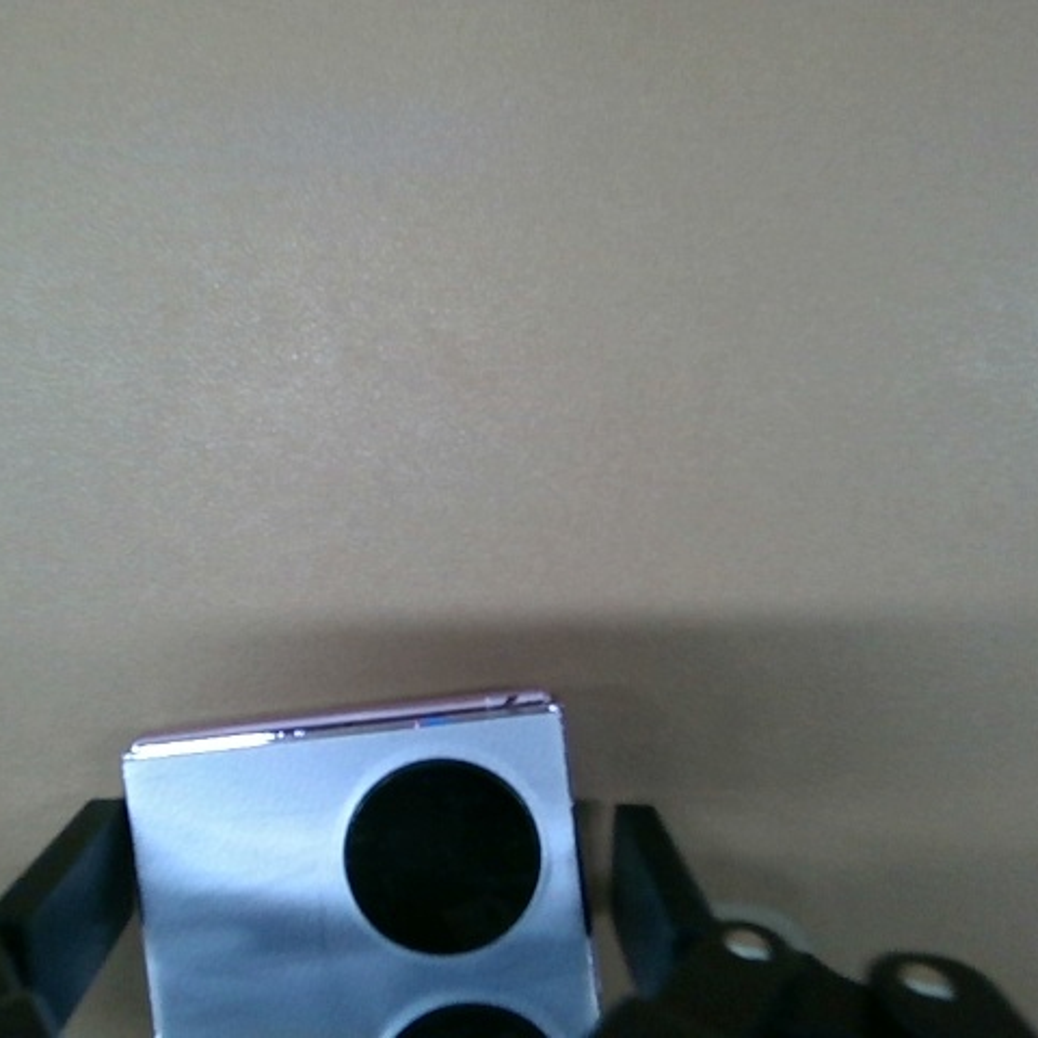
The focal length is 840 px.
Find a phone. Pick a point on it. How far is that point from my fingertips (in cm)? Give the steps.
Where the fingertips would meet: at (380, 827), depth ~ 16.4 cm
Phone: at (360, 870), depth ~ 13.1 cm
Ahead = object depth - fingertip depth = 13.1 - 16.4 = -3.3 cm
Right of the fingertips ~ -0.1 cm
Down from the fingertips ~ -0.5 cm
Straight-line distance = sqrt(ahead**2 + right**2 + down**2) = sqrt((-3.3)**2 + (-0.1)**2 + (-0.5)**2) = 3.3 cm
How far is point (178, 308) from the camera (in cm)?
15.6
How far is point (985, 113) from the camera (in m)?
0.15
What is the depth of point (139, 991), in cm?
15.3
